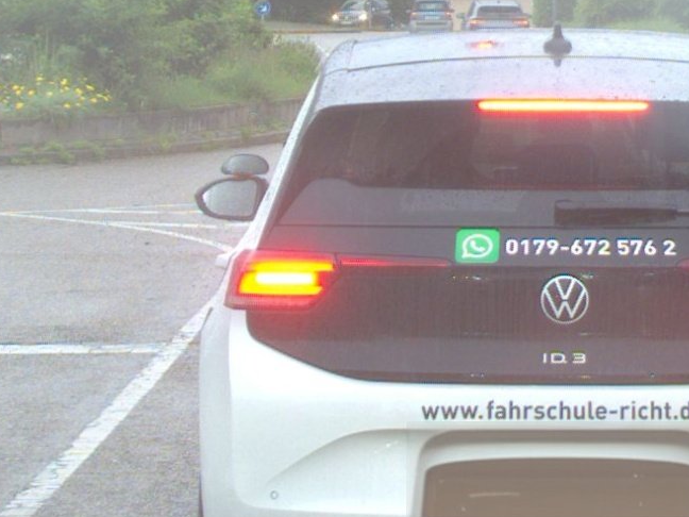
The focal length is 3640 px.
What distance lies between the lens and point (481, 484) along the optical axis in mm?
8203

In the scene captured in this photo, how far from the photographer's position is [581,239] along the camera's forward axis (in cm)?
832

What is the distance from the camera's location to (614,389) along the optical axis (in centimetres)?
826

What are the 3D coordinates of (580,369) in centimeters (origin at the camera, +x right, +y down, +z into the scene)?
(54, 25, 830)

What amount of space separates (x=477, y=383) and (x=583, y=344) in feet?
0.85

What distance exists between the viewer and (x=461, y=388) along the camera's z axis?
27.4 ft

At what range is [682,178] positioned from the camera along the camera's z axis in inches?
327

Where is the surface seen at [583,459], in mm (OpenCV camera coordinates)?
(544, 453, 8297)

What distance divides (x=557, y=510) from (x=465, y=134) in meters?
0.90

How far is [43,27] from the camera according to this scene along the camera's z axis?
4085 centimetres

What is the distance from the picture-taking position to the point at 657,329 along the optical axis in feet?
27.3

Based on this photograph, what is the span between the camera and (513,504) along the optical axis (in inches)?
329

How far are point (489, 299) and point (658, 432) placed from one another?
1.62ft

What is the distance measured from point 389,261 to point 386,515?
0.58 metres

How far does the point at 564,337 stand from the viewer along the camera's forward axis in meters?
8.35

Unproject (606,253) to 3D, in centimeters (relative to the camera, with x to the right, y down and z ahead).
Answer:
(61, -1, 840)
